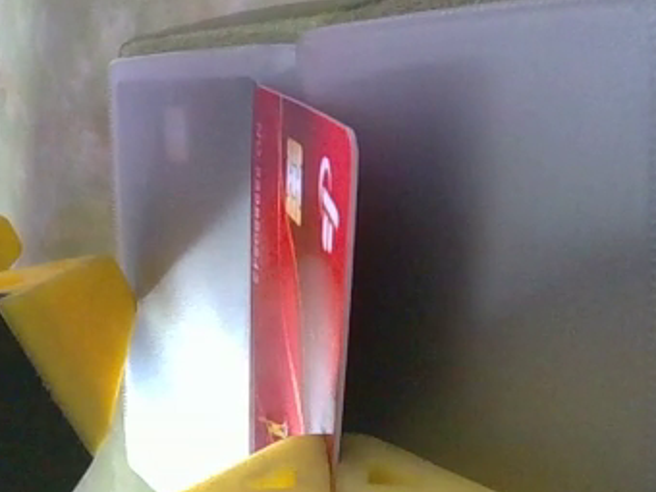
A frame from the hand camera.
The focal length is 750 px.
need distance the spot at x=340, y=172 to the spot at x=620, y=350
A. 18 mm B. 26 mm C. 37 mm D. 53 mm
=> C. 37 mm
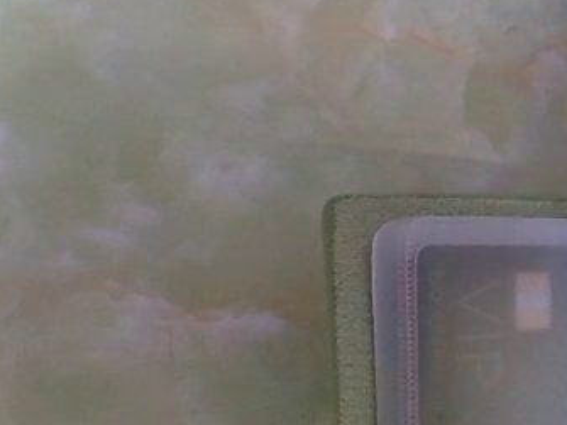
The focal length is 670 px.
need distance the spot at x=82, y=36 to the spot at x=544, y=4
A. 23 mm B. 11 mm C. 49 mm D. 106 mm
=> D. 106 mm
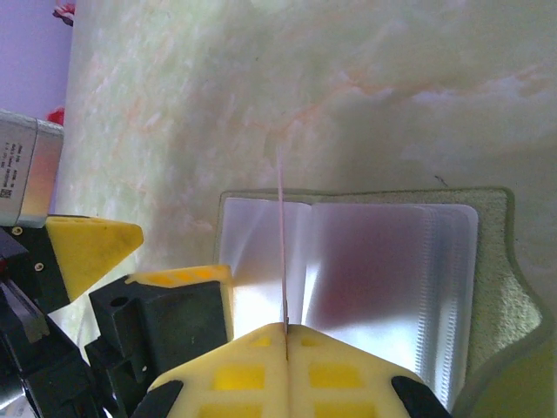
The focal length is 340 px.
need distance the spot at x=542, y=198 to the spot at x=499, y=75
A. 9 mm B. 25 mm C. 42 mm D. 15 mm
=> C. 42 mm
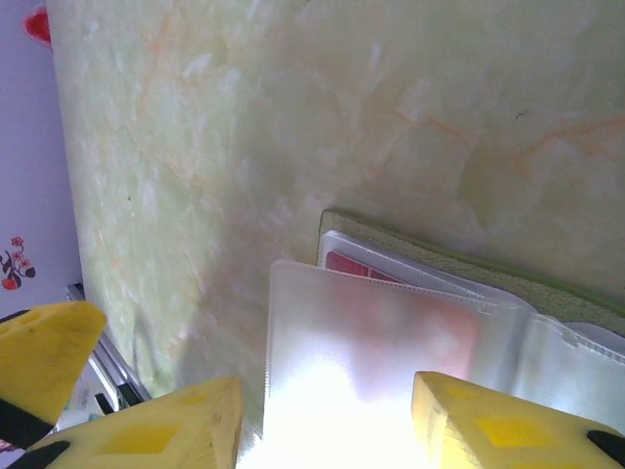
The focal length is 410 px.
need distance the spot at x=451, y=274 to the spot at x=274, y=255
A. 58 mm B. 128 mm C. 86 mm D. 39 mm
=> C. 86 mm
